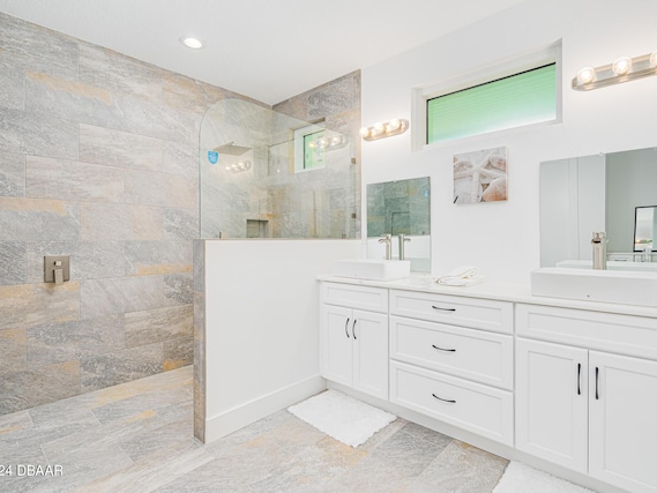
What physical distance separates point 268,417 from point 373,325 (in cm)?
89

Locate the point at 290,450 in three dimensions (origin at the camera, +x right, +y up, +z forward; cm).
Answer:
(-20, -111, 205)

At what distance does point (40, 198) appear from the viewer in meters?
2.58

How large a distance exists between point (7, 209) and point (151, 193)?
909mm

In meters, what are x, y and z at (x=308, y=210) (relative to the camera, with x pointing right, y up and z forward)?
(-0.15, 0.28, 2.92)

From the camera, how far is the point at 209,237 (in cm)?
229

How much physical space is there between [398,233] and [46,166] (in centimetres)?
252

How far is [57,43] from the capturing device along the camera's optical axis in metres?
2.66

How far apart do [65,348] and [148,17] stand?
7.58 ft

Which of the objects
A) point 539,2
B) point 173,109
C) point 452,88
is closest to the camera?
point 539,2

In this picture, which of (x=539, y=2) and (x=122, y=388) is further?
(x=122, y=388)

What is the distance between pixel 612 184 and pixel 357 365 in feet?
6.07

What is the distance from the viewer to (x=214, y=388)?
2197mm

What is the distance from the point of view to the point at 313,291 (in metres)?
2.78

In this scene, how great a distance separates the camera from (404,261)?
8.88ft

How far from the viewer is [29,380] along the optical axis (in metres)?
2.54

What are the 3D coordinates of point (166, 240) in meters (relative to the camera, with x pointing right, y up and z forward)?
(-1.35, 0.05, 3.21)

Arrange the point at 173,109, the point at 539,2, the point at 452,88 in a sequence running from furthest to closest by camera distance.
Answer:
the point at 173,109 → the point at 452,88 → the point at 539,2

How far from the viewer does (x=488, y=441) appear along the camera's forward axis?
1987mm

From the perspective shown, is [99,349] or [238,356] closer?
[238,356]

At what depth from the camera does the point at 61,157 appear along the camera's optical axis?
266 cm

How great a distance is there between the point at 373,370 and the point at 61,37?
10.2 ft

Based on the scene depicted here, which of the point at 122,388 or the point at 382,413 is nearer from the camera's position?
the point at 382,413
